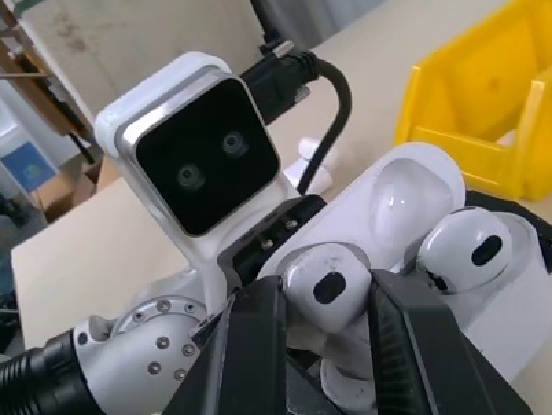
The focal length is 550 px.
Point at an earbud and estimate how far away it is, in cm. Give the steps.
Pixel: (464, 253)
Edge pixels: (439, 224), (492, 278)
Apparent size = √((492 − 439)² + (278 − 224)²) = 76 px
Real size ≈ 1.7 cm
Depth = focal length × real size / apparent size = 550 × 1.7 / 76 = 12.3 cm
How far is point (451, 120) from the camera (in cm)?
40.5
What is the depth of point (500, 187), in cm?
33.5
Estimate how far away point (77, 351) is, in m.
0.238
